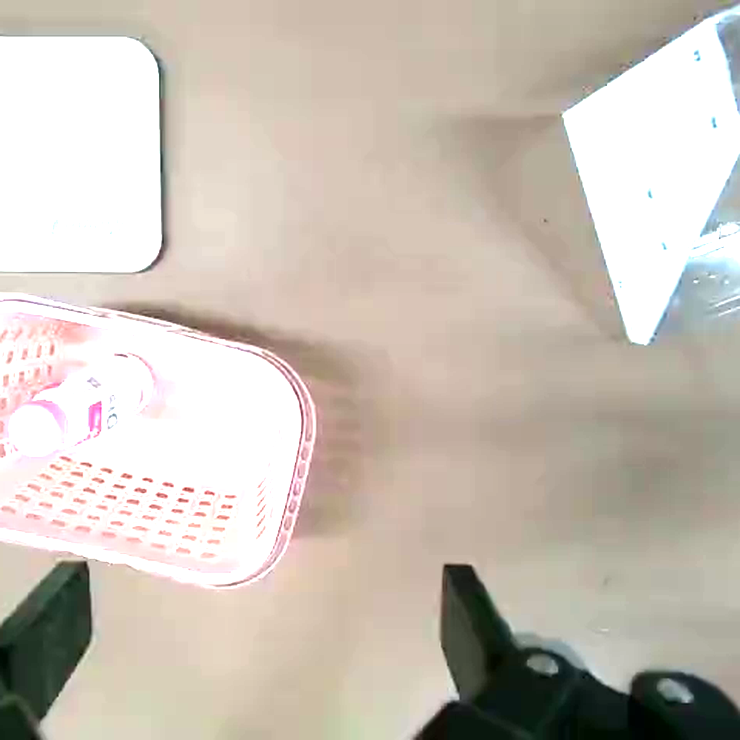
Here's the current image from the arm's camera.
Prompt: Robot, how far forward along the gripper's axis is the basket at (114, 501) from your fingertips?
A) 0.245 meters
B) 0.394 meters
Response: B)

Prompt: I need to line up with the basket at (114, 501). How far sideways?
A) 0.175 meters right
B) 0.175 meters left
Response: B)

